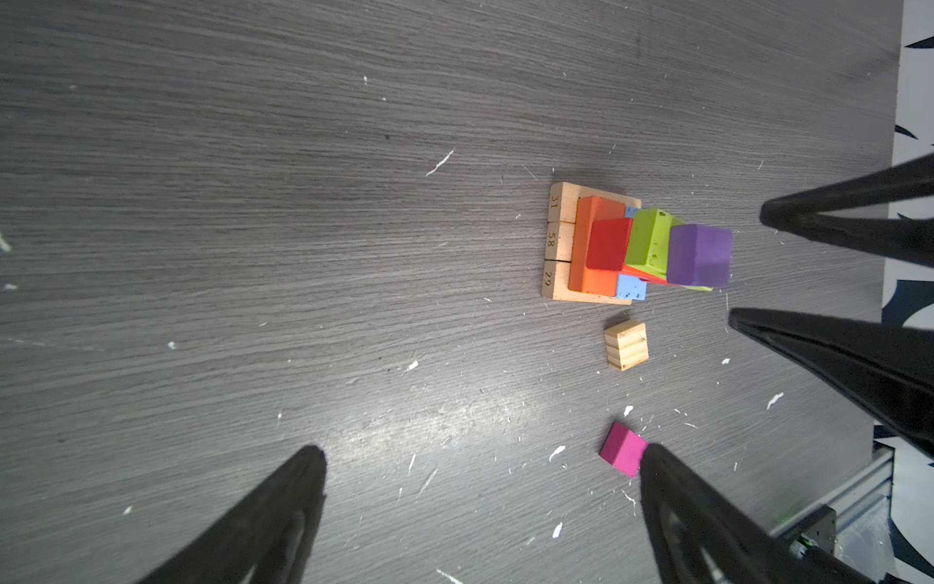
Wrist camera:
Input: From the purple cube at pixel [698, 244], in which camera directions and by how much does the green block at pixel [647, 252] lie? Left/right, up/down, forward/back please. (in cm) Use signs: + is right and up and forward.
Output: -2.2, -0.3, +0.7
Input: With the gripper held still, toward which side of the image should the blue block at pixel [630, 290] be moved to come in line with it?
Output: left
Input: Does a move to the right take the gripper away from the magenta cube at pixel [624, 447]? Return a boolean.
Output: False
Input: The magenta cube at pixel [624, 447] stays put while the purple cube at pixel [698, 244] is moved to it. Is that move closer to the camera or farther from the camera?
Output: farther
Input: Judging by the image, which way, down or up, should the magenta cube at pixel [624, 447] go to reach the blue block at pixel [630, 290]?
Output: up
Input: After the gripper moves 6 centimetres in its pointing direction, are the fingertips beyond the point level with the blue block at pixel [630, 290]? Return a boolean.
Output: False
